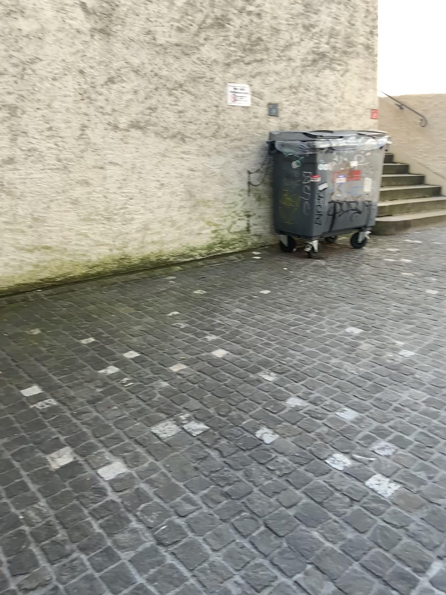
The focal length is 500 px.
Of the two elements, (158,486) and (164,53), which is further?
(164,53)

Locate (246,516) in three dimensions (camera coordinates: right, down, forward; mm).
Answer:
(81, 799, 1799)

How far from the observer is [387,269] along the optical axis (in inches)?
196

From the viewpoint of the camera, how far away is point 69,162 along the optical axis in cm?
434

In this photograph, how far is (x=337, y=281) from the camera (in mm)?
4617

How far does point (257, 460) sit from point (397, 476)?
57cm

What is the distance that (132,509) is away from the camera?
1.84 metres

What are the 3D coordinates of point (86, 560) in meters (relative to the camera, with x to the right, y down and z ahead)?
(-0.45, 0.86, 1.62)

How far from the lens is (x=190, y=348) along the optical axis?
3.19 meters

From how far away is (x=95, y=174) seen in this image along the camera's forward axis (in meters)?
4.49

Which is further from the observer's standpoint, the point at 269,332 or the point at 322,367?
the point at 269,332

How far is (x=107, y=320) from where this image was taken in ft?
12.0

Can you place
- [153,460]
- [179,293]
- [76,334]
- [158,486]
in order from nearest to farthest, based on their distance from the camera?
[158,486]
[153,460]
[76,334]
[179,293]

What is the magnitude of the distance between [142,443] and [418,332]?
2136 mm

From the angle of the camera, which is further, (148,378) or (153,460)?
(148,378)

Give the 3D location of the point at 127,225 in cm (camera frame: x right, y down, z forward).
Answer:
(-93, -68, 478)

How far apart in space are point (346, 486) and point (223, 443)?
0.56 metres

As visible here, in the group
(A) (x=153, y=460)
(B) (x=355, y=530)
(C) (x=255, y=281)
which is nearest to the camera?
(B) (x=355, y=530)

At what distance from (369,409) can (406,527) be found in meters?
0.77

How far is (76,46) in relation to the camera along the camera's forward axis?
4.20 m

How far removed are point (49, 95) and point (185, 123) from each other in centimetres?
136

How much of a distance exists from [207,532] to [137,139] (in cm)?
381

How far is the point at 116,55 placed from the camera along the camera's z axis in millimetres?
4410
